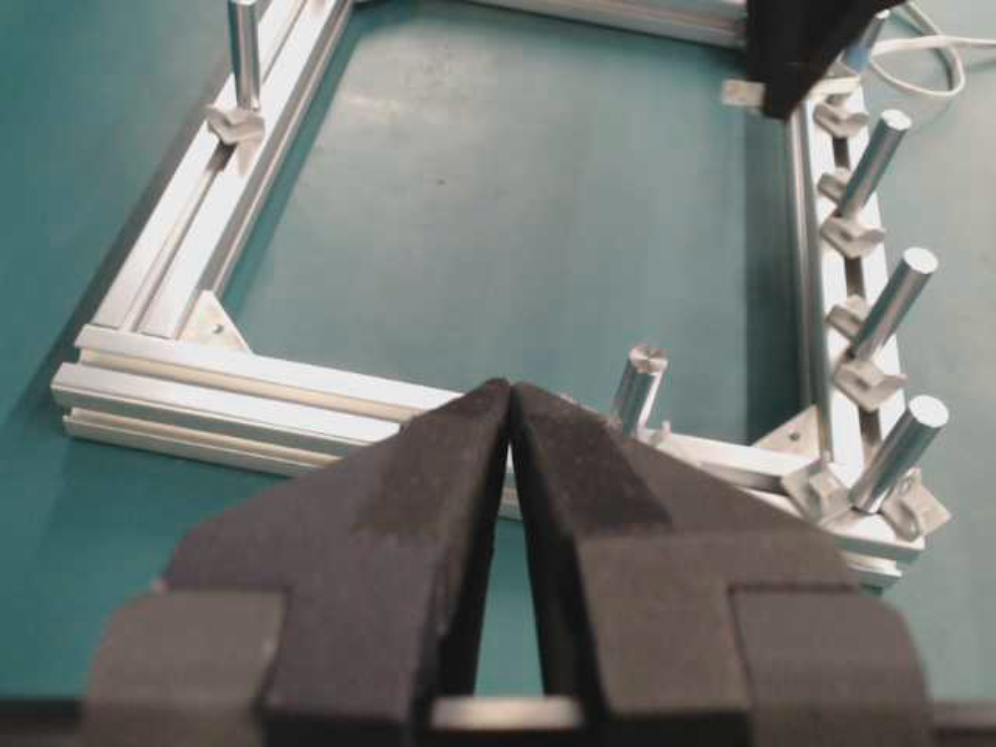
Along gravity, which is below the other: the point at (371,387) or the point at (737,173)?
the point at (737,173)
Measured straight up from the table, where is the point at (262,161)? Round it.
2 centimetres
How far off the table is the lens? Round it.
31 centimetres
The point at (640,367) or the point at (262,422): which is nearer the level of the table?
the point at (262,422)
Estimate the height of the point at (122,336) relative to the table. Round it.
3 centimetres
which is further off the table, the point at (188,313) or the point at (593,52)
the point at (188,313)
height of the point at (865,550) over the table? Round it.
2 centimetres
